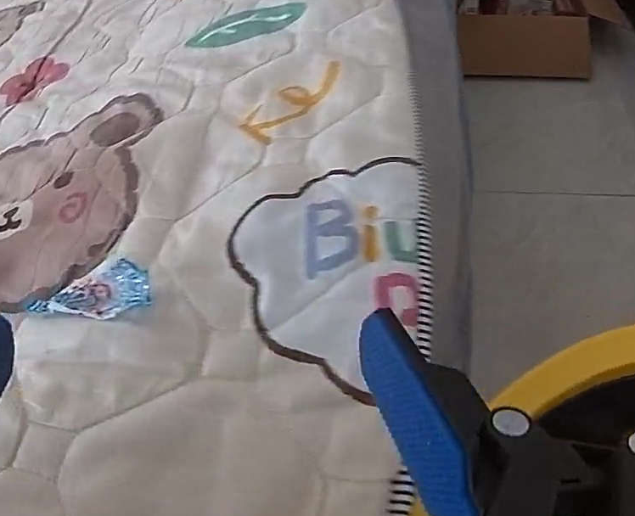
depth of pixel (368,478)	193 millimetres.
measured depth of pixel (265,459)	201 millimetres.
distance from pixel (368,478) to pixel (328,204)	142 millimetres.
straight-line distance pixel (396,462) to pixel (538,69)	1239 millimetres.
